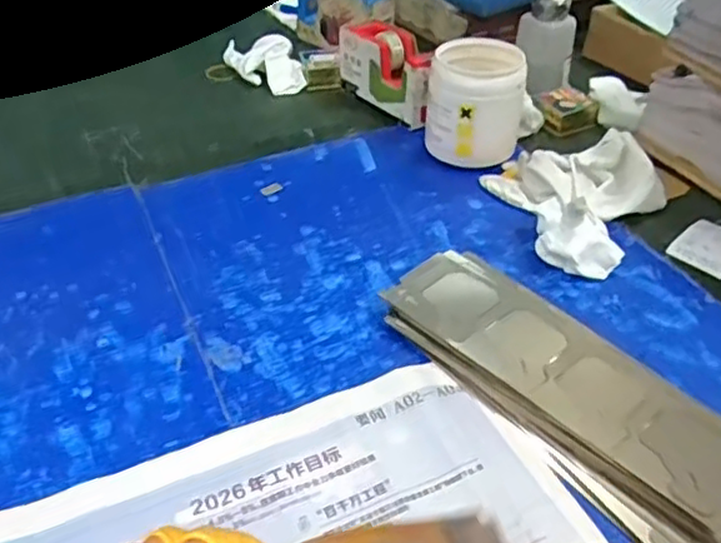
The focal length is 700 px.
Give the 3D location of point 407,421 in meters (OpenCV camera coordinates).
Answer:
(0.032, 0.101, 0.474)

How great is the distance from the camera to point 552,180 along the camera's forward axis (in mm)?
656

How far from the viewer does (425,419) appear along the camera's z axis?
1.558 ft

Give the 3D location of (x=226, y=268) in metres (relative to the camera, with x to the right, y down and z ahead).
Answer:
(-0.114, -0.003, 0.602)

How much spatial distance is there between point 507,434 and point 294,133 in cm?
44.3

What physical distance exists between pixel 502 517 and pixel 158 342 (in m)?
0.28

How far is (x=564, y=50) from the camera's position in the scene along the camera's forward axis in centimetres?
77.7

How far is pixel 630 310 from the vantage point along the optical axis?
1.861 feet

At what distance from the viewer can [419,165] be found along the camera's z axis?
28.48 inches

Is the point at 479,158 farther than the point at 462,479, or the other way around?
the point at 479,158

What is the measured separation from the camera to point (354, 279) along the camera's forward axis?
59.3cm

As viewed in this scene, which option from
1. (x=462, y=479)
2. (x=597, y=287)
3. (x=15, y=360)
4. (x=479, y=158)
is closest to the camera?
(x=462, y=479)

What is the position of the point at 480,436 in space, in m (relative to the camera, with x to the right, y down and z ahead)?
(0.080, 0.109, 0.467)

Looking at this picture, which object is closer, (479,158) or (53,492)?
(53,492)

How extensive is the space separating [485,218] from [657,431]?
0.26 meters

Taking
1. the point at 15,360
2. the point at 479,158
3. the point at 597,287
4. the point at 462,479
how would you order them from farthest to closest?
the point at 479,158
the point at 597,287
the point at 15,360
the point at 462,479

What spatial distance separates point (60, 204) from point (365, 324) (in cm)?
33.7

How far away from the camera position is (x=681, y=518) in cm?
41.6

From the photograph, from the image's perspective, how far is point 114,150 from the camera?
2.472 feet

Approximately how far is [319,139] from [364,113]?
7.7 cm

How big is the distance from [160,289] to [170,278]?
1.6 cm

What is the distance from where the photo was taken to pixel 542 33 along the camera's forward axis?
30.39 inches

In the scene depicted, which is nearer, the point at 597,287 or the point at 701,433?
the point at 701,433
